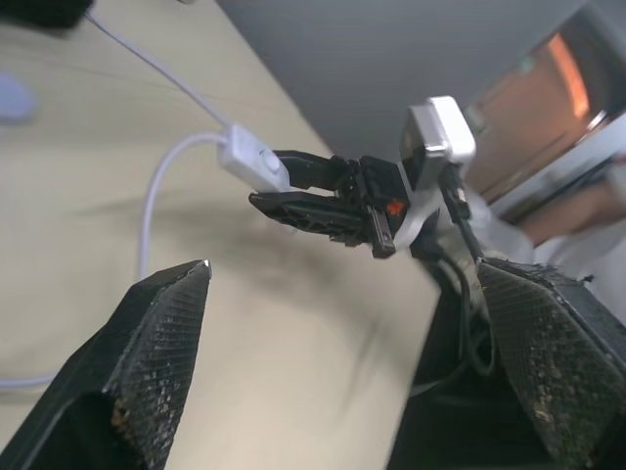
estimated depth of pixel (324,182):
290 mm
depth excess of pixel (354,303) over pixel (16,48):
113 mm
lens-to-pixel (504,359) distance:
89 mm
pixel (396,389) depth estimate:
355 mm
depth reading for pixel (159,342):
70 mm
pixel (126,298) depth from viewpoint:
74 mm
